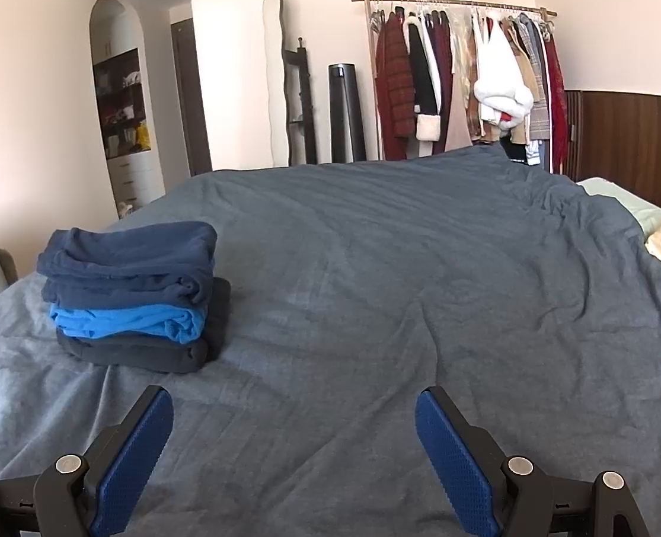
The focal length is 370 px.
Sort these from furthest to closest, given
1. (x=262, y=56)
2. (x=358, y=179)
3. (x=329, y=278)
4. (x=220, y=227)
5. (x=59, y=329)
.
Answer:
(x=262, y=56) → (x=358, y=179) → (x=220, y=227) → (x=329, y=278) → (x=59, y=329)

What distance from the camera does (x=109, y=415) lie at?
0.32 meters

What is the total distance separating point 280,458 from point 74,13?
10.367 ft

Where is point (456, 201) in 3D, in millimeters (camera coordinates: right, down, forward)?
(358, -190, 991)

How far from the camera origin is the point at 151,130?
123.61 inches

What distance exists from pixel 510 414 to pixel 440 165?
1259 mm

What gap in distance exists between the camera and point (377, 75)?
1.55 meters

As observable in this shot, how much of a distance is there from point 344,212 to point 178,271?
2.003 feet

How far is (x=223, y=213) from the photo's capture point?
1.03 metres

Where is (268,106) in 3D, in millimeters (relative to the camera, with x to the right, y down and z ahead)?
(-338, -927, 1934)

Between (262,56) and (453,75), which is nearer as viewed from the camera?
(453,75)

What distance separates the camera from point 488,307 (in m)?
0.50

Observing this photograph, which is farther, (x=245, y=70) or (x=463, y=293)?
(x=245, y=70)

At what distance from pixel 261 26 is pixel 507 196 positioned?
5.357 feet

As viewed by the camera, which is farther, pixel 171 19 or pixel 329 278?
pixel 171 19

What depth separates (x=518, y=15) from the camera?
128.1 cm

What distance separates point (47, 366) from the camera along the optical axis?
400mm

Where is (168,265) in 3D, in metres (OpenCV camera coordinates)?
(-0.190, -0.005, 0.403)

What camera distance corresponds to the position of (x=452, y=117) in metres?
1.49

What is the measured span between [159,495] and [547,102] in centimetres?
184.8

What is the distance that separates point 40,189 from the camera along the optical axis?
5.945ft

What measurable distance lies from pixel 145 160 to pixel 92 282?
3561 mm

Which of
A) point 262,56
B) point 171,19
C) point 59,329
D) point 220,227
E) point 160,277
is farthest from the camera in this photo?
point 171,19
